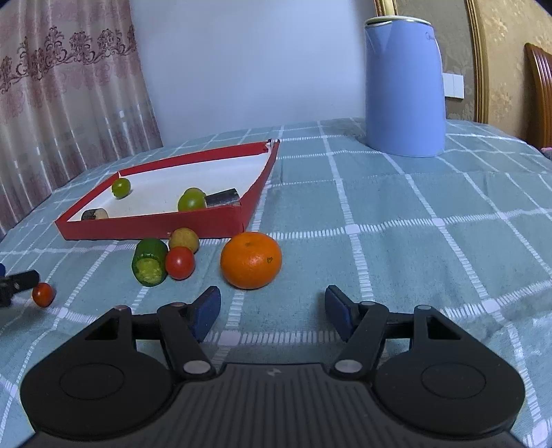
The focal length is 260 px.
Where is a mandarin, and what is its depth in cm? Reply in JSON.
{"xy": [251, 259], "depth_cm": 16.9}
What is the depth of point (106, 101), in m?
1.006
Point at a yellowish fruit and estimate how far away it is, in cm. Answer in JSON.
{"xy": [184, 238], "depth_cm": 21.2}
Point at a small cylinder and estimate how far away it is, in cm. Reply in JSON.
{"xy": [94, 214], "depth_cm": 27.1}
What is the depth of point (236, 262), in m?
0.170
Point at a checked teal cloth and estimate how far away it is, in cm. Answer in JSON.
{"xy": [414, 241], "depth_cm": 19.1}
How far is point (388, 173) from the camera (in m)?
0.302
